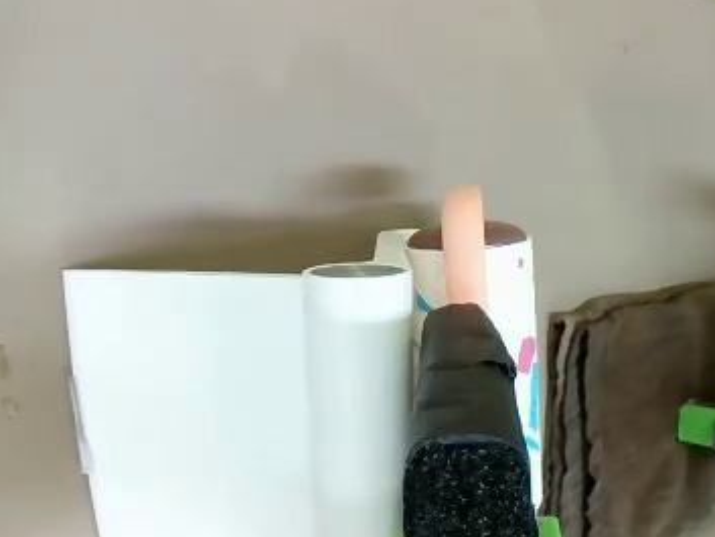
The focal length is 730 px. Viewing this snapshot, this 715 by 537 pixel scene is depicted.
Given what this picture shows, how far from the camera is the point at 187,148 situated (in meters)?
0.232

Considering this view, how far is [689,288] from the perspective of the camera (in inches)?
15.05

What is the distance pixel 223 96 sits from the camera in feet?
0.773

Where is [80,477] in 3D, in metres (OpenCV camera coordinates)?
(-0.093, 0.065, 0.222)

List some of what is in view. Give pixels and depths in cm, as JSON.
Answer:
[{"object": "stand", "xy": [191, 438], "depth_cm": 20.1}, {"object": "roller", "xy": [357, 438], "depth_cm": 16.7}]

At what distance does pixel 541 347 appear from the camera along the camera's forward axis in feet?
1.079

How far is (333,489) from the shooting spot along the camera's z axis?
0.171m

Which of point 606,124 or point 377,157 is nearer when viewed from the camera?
point 377,157

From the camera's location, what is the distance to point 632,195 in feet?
1.149

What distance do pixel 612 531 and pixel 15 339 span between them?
1.037 feet

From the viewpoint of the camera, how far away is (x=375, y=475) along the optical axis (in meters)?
0.169

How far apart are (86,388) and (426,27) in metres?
0.179

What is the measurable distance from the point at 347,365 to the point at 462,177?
14.6cm

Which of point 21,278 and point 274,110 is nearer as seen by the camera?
point 21,278

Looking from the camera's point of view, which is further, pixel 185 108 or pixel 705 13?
pixel 705 13

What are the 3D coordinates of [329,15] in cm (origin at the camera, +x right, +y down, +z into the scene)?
(-1.2, -9.0, 25.2)

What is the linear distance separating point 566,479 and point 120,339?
0.233 metres

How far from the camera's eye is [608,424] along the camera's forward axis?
35.1 cm
